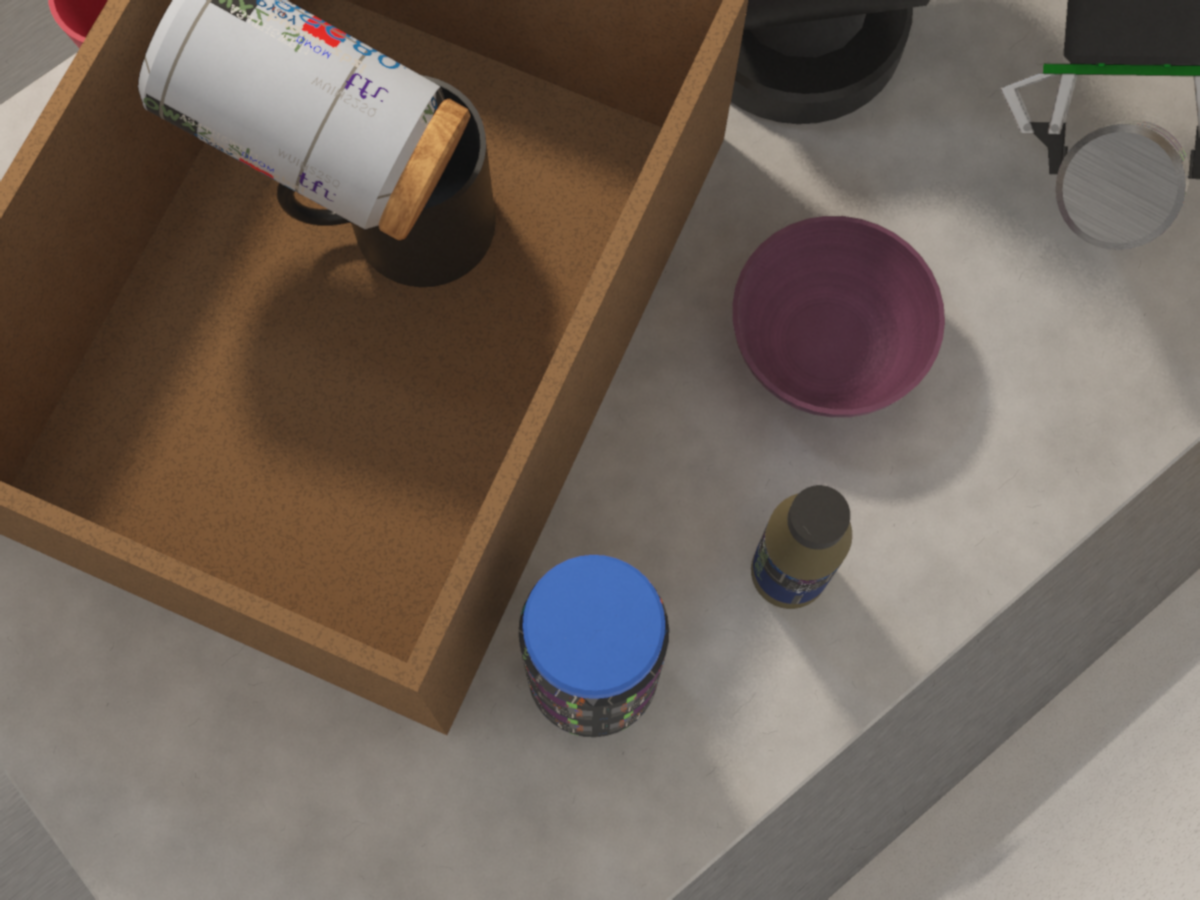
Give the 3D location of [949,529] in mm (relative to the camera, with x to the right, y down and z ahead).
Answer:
(201, 46, 957)

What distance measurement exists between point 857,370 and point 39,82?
53.5cm

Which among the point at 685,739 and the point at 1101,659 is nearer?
the point at 685,739

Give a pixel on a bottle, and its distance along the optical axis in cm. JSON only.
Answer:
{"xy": [802, 547], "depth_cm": 83.7}

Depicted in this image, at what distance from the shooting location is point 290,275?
99.5cm

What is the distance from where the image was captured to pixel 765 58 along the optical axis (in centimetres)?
100.3

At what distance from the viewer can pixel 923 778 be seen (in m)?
1.582

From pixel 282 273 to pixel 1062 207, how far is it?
0.451 meters

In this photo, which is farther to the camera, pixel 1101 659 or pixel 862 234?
pixel 1101 659

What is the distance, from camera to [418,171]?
825 millimetres

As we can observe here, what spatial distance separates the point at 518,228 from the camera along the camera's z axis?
100.5 centimetres

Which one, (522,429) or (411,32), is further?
(411,32)

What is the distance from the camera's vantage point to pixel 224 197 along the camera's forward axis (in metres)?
1.009

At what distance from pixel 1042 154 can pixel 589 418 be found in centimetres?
33.2

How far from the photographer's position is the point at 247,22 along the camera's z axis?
0.813 m

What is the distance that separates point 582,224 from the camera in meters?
1.006

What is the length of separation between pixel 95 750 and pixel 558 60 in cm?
48.2

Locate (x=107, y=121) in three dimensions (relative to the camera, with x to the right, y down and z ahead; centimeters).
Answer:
(-26.3, -17.6, 88.9)

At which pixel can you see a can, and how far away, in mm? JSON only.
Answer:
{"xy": [1122, 184], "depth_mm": 876}
